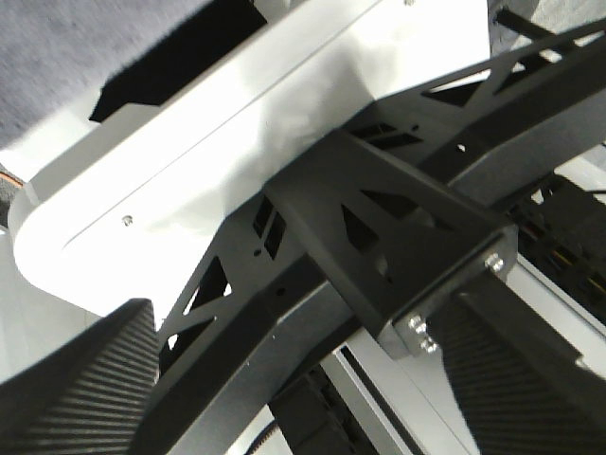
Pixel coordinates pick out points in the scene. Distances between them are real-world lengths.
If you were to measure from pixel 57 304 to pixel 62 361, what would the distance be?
3.065 ft

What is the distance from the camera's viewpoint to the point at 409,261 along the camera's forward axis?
0.24 metres

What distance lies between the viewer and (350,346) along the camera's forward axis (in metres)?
0.35

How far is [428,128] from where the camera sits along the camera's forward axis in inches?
12.92

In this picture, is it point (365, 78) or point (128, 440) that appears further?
point (365, 78)

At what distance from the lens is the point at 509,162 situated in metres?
0.30

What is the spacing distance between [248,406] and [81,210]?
0.19m

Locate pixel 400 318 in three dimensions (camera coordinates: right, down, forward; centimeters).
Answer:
(4.8, 5.4, 22.7)

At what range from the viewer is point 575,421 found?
7.0cm

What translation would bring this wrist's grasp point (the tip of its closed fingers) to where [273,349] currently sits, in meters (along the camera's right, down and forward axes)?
(-0.018, 0.060, 0.181)

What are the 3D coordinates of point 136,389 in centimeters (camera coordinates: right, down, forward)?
(-3.7, 4.1, 10.6)

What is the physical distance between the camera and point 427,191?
10.65 inches

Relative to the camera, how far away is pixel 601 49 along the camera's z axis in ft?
0.90

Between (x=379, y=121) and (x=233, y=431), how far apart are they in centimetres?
25.2

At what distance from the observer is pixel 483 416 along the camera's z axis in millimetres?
102

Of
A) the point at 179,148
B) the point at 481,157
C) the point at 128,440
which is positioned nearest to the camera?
the point at 128,440

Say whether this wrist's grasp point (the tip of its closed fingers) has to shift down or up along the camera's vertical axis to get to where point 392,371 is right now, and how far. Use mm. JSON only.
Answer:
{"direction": "down", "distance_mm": 84}

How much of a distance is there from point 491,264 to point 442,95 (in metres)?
0.18

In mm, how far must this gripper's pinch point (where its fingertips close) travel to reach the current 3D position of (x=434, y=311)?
133

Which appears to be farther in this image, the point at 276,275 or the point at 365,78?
the point at 365,78

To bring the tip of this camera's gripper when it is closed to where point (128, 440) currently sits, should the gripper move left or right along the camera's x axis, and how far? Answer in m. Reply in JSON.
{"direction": "left", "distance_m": 0.038}

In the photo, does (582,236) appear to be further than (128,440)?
Yes

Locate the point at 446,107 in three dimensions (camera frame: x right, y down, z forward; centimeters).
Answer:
(10.3, -7.0, 33.3)

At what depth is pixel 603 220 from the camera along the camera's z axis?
32.3cm

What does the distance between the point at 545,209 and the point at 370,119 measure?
0.15 meters

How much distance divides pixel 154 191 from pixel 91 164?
1.93 inches

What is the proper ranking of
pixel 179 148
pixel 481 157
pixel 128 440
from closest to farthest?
pixel 128 440, pixel 481 157, pixel 179 148
